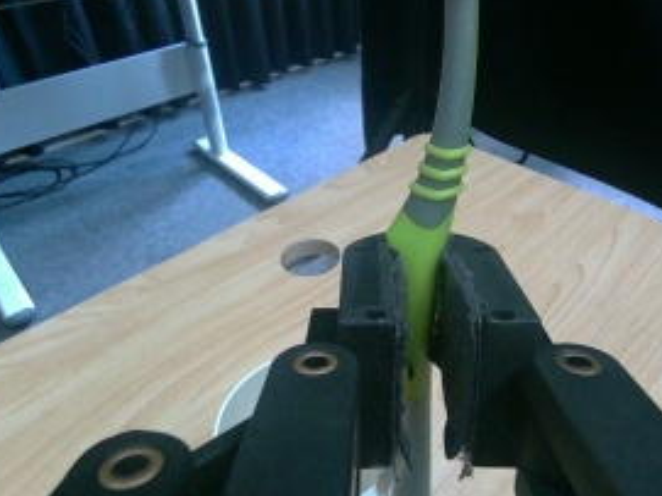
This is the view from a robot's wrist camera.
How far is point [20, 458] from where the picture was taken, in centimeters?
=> I'd say 31.5cm.
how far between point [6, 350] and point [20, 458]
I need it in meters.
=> Straight line: 0.098m.
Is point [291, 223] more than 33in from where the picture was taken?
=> no
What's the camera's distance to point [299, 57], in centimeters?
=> Close to 235.8cm.
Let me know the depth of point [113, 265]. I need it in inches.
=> Maybe 55.1in.
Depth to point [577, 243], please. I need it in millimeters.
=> Its depth is about 435mm.
